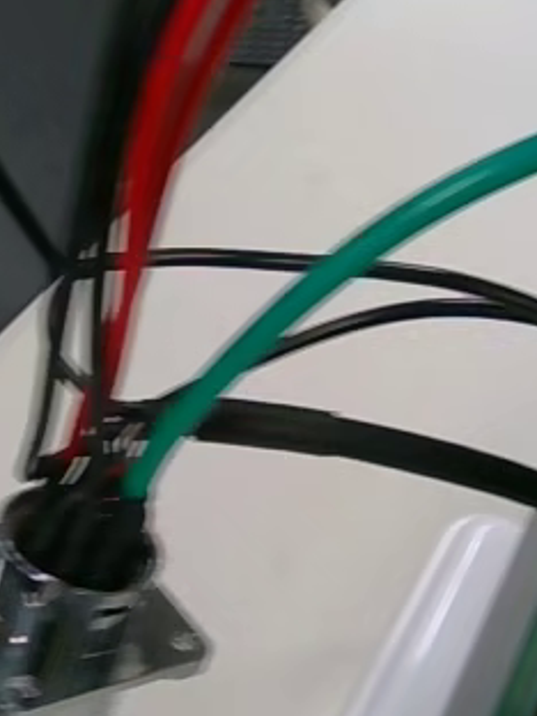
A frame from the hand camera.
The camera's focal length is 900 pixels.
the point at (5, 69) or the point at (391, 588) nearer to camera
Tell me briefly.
That's the point at (391, 588).
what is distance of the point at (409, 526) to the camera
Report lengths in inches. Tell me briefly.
Roughly 17.6 in.
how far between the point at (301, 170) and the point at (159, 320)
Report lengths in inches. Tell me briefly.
It comes to 6.3 in.
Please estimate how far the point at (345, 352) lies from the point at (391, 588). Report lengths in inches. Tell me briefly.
Best guess: 5.4 in.
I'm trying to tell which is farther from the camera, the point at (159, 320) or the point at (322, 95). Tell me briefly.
I think the point at (322, 95).
